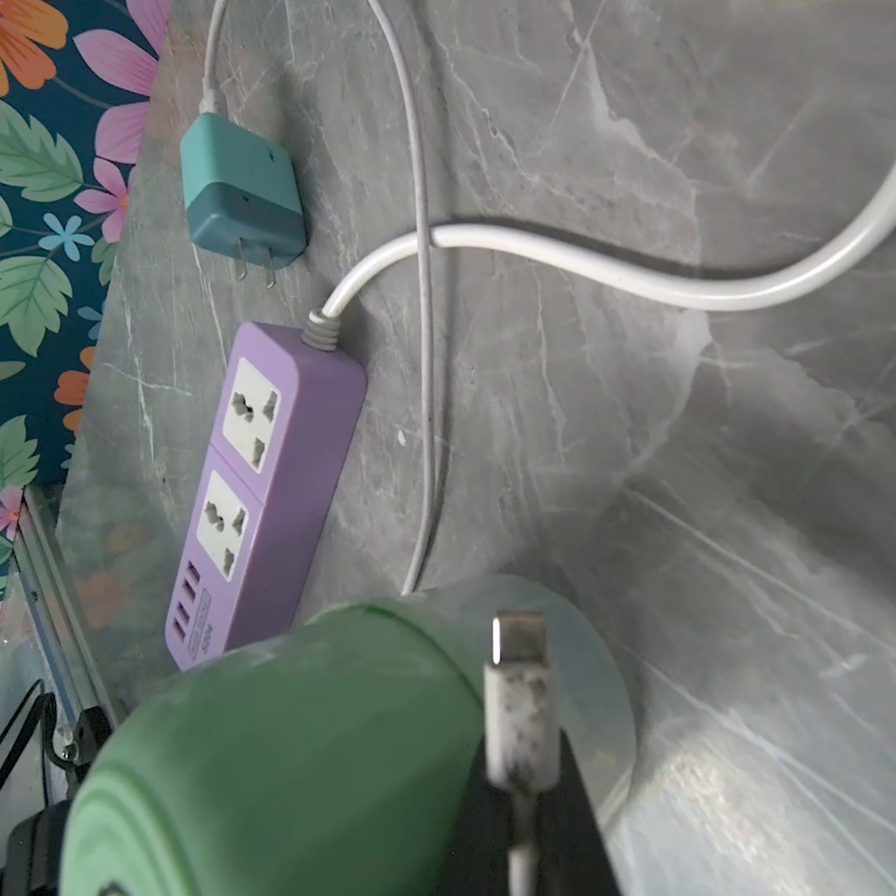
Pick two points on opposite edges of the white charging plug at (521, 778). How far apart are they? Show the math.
Actual span ≈ 1.0 cm
Edges: (487, 778), (558, 778)
Span in the image = 558 − 487 = 71 px
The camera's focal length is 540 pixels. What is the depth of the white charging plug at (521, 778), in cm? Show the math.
Distance from the camera = focal length × actual span / span in the image = 540 × 1.0 / 71 = 7.6 cm
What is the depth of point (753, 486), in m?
0.135
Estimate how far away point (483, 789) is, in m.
0.078
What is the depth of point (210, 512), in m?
0.237
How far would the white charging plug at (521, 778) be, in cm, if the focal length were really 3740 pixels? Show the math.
Distance from the camera = focal length × actual span / span in the image = 3740 × 1.0 / 71 = 52.7 cm
